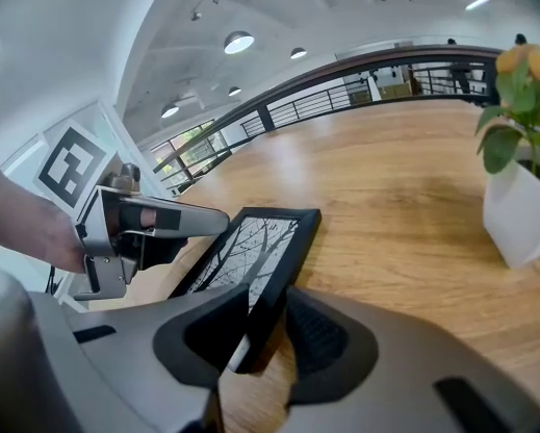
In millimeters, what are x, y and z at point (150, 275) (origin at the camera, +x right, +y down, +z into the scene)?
(-192, 97, 209)

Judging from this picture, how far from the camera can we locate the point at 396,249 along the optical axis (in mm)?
104

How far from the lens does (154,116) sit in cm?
319.4

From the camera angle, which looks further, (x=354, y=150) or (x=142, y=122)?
(x=142, y=122)

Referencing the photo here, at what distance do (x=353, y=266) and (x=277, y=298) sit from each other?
6.5 centimetres

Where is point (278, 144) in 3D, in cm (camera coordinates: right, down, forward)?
(2.9, -24.3, 49.7)

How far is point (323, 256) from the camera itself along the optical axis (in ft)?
0.43

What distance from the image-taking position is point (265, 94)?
75.9 cm

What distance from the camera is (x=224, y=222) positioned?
169 mm

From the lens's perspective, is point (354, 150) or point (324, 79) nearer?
point (354, 150)

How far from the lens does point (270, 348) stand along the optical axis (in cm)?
8.8

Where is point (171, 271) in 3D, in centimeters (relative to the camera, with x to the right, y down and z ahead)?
(-14.1, 7.9, 19.7)

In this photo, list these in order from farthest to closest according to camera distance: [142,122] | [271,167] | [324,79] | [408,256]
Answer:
[142,122]
[324,79]
[271,167]
[408,256]

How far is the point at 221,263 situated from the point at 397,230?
173 mm

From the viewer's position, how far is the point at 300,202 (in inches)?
7.95

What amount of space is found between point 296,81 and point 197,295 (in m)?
0.94

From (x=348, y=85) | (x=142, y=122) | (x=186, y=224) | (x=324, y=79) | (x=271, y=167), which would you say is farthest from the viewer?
(x=348, y=85)

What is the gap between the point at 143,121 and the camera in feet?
9.89

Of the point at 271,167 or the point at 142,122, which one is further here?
the point at 142,122

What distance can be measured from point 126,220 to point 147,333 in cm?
11.0

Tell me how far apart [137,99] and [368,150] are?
4900 mm

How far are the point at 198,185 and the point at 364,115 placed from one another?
2.024 feet

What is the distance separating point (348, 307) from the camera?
0.239 feet
